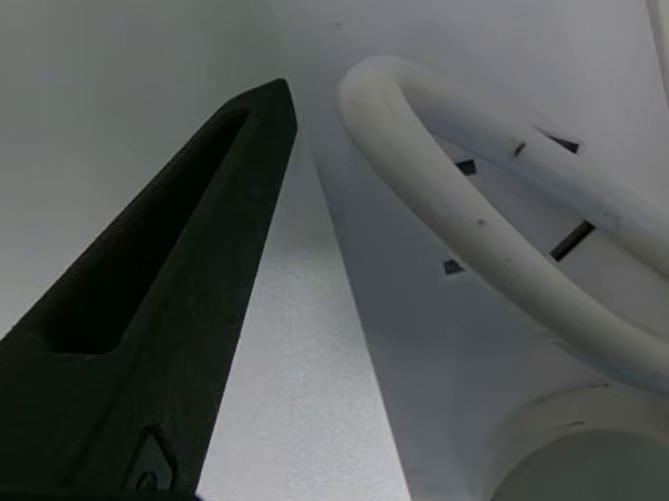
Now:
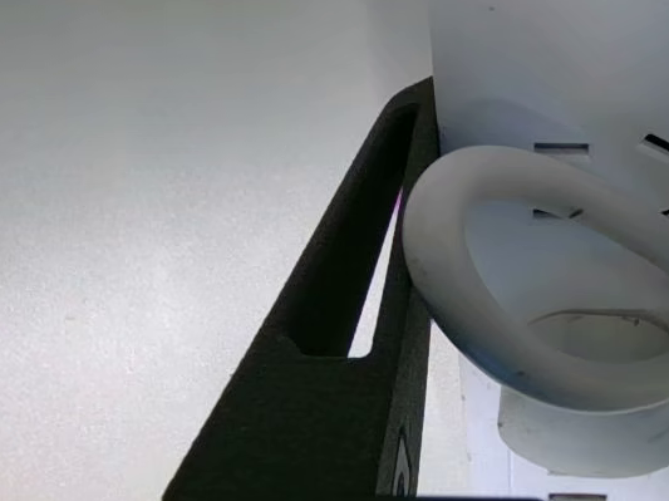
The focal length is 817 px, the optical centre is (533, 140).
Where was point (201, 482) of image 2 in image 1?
on the gripper
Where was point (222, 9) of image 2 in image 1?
[116, 82]
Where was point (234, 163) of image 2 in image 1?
hidden
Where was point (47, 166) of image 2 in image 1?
out of view
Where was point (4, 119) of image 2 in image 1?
out of view
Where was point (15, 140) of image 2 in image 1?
out of view
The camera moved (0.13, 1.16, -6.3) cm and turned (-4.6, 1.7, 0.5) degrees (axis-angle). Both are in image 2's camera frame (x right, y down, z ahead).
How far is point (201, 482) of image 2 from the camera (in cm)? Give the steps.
Same point in image 1: it moves with the camera, so can't triangulate
Depth by eye ≈ 7.3 cm
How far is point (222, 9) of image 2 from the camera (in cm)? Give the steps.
Same point in image 1: (116, 82)
Lens distortion: small
With the camera's turn undone = (116, 82) rotated by (4.6, -1.7, -0.5) degrees = (80, 18)
Parallax in x = 80 − 222 = -142 px
Pixels from centre = 80 − 533 = -453 px
Depth = (focal length × move right − pixels from centre × move ahead) / parallax = (817 × 0.13 − (-453) × (-6.3)) / (-142) = (106.21 − 2853.9) / (-142) = -2747.69 / (-142) = 19.3 cm
